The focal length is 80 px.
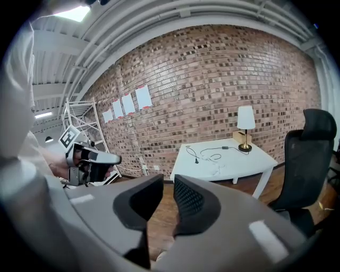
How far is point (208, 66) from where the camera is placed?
0.706 metres

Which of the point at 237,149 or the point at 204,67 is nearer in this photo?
the point at 237,149

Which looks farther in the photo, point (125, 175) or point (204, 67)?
point (125, 175)

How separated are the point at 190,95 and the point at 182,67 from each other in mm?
358

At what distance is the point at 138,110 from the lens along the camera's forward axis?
1097mm

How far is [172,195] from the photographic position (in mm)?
1078

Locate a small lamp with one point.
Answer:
(245, 126)

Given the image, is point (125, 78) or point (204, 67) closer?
point (204, 67)

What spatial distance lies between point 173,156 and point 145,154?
48.0 centimetres

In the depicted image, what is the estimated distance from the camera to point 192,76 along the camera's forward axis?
0.791 meters

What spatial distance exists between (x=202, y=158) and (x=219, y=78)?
90.2 centimetres

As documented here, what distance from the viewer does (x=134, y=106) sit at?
109.4cm

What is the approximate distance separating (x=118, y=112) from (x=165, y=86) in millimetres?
901

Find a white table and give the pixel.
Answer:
(249, 159)

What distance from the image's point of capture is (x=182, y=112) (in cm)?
94.7

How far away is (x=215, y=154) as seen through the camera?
650 mm

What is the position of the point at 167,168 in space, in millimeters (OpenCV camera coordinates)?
(-27, 548, 1245)

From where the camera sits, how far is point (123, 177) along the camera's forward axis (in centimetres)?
167.5

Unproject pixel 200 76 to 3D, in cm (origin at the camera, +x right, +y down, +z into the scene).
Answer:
(35.4, -67.7, 77.0)
